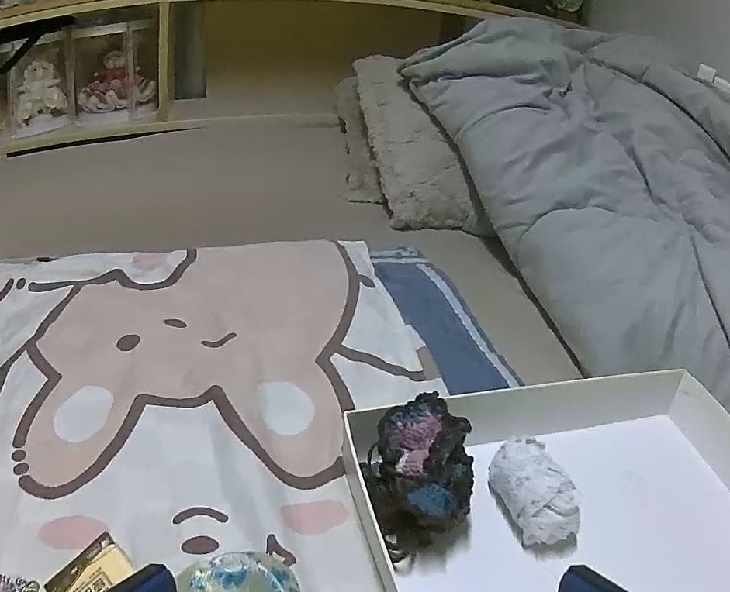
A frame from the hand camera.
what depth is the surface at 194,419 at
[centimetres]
41.8 centimeters
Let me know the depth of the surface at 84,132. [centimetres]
102.3 centimeters
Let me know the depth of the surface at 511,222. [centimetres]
69.7 centimeters
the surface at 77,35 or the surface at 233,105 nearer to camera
the surface at 77,35
